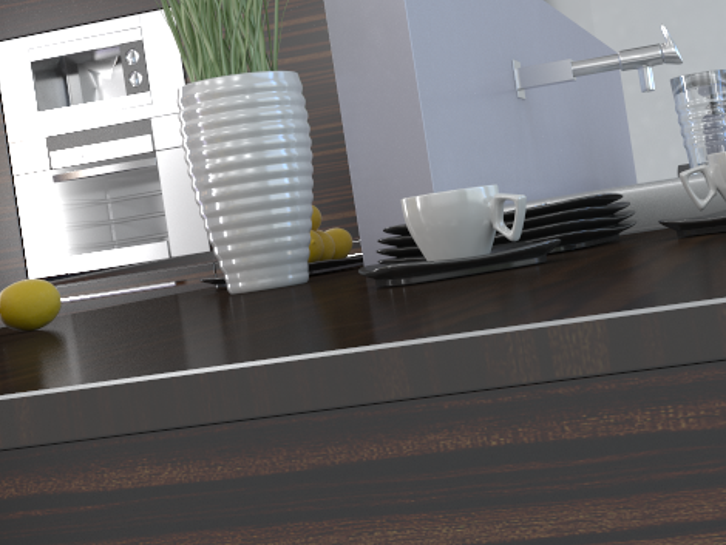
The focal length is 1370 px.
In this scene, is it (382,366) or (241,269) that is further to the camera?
(241,269)

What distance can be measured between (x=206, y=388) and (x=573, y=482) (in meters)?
0.14

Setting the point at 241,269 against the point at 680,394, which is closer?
the point at 680,394

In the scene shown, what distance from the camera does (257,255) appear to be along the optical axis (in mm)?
1575

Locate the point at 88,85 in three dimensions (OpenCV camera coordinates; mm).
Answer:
(-1128, -775, 5745)

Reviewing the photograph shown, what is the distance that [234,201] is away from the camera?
156 cm

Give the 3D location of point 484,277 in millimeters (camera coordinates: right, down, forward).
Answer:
(86, 3, 965)

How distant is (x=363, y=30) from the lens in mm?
1627

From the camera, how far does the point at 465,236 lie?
1.05 meters

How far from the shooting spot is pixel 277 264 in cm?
158

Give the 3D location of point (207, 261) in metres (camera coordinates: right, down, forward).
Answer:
(-0.60, -0.04, 5.37)

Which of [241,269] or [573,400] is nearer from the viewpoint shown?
[573,400]

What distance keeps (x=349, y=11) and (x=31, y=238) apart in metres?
4.15

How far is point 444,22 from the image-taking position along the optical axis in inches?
70.2

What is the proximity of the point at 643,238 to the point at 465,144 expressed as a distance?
21.5 inches

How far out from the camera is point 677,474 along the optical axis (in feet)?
1.56

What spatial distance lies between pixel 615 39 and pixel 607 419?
456 centimetres

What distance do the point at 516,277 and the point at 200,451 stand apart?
1.29 ft

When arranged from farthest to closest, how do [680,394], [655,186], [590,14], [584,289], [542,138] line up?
1. [590,14]
2. [542,138]
3. [655,186]
4. [584,289]
5. [680,394]

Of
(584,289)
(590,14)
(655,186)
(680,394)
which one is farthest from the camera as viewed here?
(590,14)

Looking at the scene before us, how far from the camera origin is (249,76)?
1.55 meters

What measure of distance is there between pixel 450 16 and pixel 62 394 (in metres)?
1.36

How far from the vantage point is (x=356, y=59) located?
1.63m
